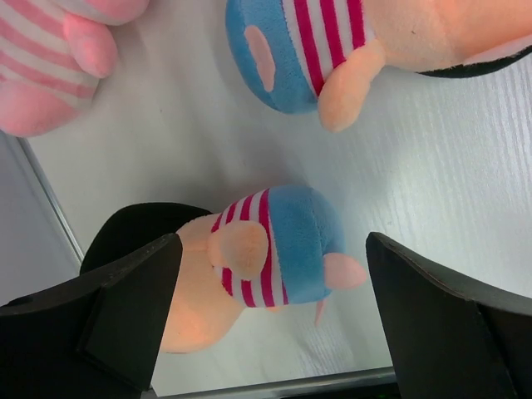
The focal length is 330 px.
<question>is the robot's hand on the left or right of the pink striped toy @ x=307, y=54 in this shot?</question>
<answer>left</answer>
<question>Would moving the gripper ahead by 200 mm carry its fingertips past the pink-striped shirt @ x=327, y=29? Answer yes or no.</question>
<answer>yes</answer>
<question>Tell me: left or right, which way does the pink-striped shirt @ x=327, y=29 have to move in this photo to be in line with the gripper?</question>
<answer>left</answer>
